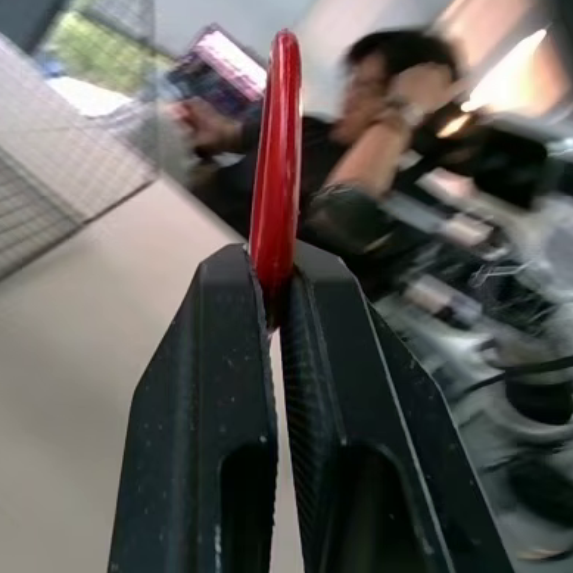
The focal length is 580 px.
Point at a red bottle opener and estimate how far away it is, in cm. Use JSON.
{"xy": [276, 146], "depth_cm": 8.4}
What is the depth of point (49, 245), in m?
0.416
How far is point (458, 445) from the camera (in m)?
0.061
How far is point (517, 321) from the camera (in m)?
0.336
